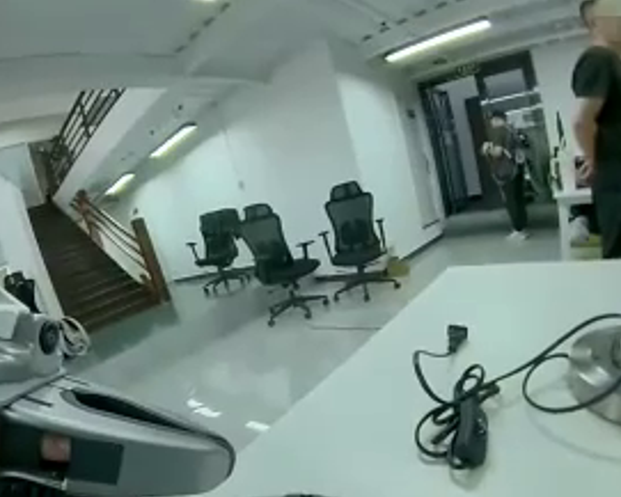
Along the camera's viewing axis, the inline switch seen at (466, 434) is 8.5 inches out.
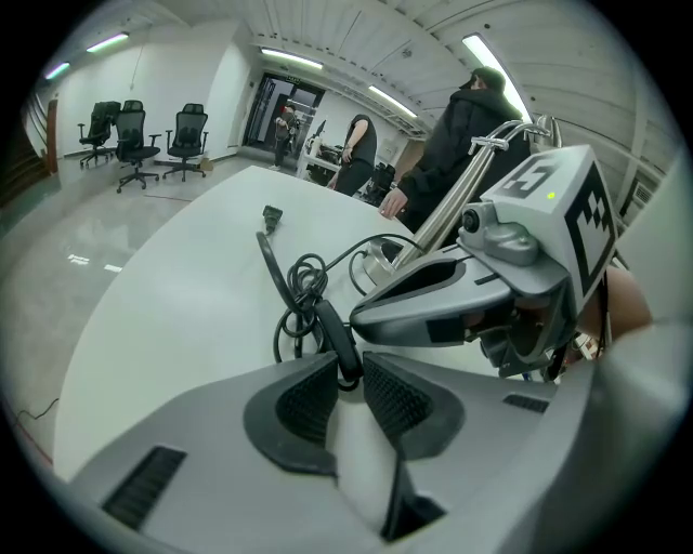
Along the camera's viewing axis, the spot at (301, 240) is 8.8 inches out.
